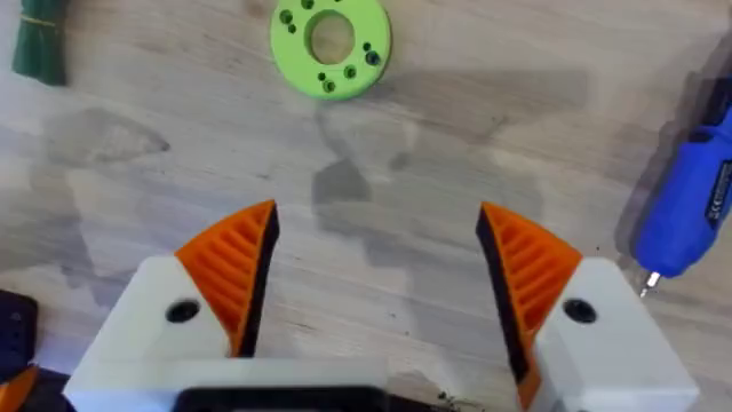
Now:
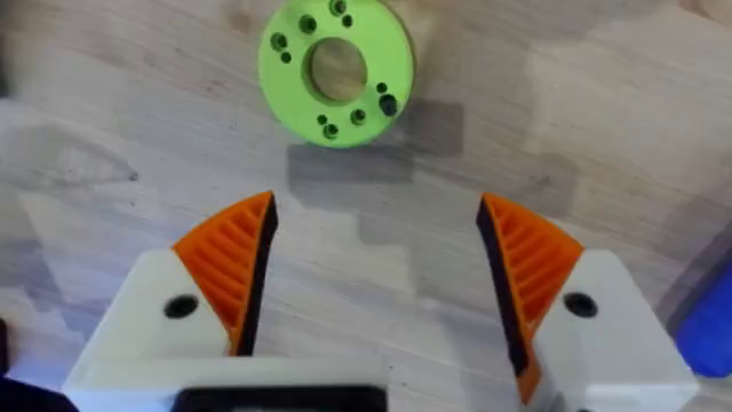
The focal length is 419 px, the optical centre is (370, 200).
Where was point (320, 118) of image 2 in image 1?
[320, 75]
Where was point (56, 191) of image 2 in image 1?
[97, 166]
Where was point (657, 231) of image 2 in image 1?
[602, 157]
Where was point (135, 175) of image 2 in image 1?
[167, 145]
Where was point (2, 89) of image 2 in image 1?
[61, 79]
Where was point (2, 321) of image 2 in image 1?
[34, 301]
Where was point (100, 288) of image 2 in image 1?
[127, 259]
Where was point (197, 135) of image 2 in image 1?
[219, 105]
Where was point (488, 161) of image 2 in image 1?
[457, 108]
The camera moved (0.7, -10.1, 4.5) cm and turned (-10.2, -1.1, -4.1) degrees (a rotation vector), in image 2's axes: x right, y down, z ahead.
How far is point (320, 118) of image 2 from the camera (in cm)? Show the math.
In image 1: (320, 75)
Lens distortion: small
Without the rotation = (320, 75) rotated by (10.2, 1.1, 4.1) degrees = (337, -15)
Disparity in y = -15 − 118 = -133 px
Pixels from centre = -15 − 200 = -215 px
Depth = (focal length × move down − pixels from centre × move ahead) ÷ disparity = (419 × (-10.1) − (-215) × 4.5) ÷ (-133) = (-4231.9 − (-967.5)) ÷ (-133) = -3264.4 ÷ (-133) = 24.5 cm
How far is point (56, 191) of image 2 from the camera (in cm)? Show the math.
In image 1: (97, 166)
Lens distortion: small
Without the rotation = (97, 166) rotated by (10.2, 1.1, 4.1) degrees = (105, 70)
Disparity in y = 70 − 191 = -121 px
Pixels from centre = 70 − 200 = -130 px
Depth = (focal length × move down − pixels from centre × move ahead) ÷ disparity = (419 × (-10.1) − (-130) × 4.5) ÷ (-121) = (-4231.9 − (-585)) ÷ (-121) = -3646.9 ÷ (-121) = 30.1 cm
